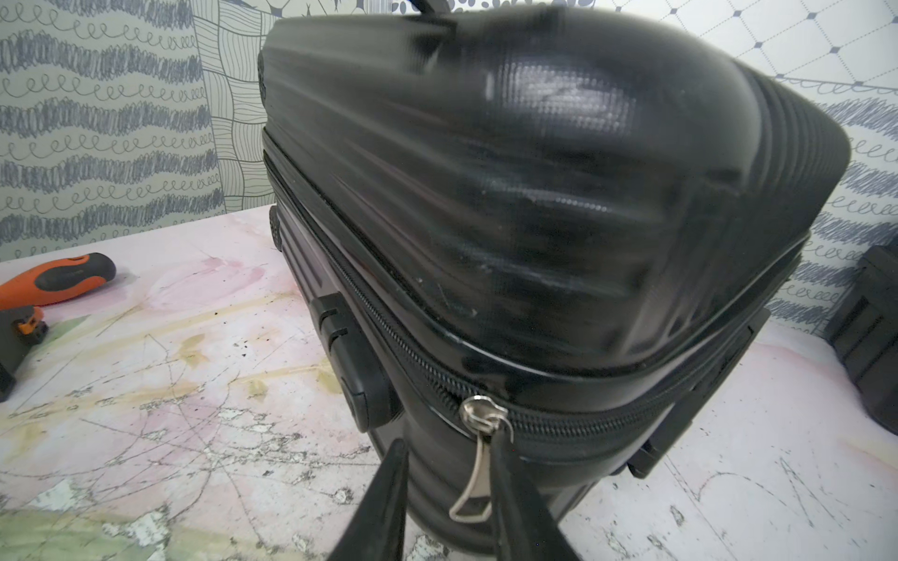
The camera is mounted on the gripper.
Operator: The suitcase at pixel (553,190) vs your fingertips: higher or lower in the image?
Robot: The suitcase at pixel (553,190) is higher in the image.
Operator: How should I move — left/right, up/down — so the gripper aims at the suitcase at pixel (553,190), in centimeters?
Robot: To center the suitcase at pixel (553,190) on the tool axis, the gripper moves 2.3 centimetres right and 7.3 centimetres up.
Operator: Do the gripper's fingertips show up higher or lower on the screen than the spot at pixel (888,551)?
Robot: The gripper's fingertips are higher in the 2D image.
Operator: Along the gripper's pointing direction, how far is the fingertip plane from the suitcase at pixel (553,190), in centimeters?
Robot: The gripper's remaining advance to be level with the suitcase at pixel (553,190) is 0.7 centimetres.
